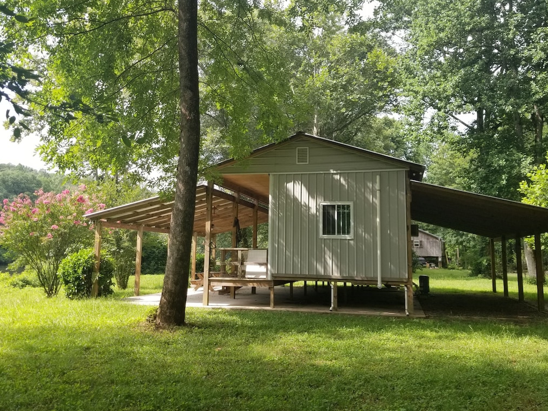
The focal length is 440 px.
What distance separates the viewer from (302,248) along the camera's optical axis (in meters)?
11.6

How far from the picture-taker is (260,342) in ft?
24.4

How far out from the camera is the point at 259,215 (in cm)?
2114

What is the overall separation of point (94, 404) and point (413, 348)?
4983mm

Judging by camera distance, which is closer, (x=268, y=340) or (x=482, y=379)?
(x=482, y=379)

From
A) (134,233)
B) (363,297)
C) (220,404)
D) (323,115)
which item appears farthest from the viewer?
(323,115)

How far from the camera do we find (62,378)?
17.0ft

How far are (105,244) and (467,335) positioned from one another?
1578 centimetres

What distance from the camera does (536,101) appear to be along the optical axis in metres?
20.5

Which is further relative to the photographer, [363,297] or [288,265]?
[363,297]

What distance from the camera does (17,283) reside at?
18551 mm

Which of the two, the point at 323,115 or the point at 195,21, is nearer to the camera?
the point at 195,21

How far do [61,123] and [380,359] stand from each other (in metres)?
5.51

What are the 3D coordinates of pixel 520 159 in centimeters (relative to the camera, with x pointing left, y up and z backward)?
(-1123, 211, -2032)

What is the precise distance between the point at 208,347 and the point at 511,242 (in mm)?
27456

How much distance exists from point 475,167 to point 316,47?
38.7 feet

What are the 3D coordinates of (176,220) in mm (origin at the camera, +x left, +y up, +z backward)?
(1871, -282, -8421)

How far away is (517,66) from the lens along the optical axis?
2131 centimetres

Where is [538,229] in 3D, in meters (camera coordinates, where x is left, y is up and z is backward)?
(-7.30, -0.67, -12.34)

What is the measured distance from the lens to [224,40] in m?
11.8

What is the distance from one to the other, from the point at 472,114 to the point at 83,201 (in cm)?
1963

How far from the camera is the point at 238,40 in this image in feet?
41.1

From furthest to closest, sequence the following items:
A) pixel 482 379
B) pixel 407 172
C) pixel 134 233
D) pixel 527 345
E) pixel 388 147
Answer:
pixel 388 147 → pixel 134 233 → pixel 407 172 → pixel 527 345 → pixel 482 379
